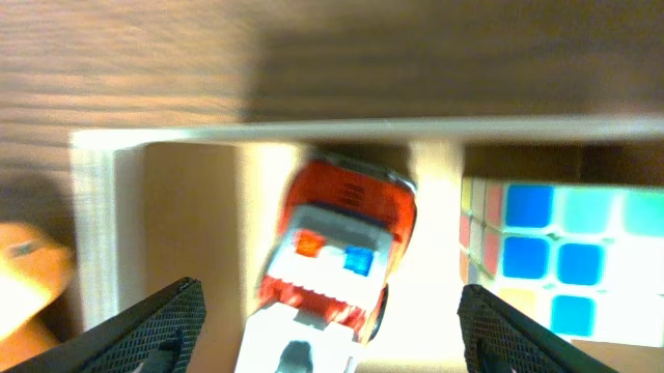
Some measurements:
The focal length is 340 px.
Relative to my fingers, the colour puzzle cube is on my right.
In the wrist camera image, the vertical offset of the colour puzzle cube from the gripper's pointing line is 3 mm up.
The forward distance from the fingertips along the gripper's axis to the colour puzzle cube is 29 mm.
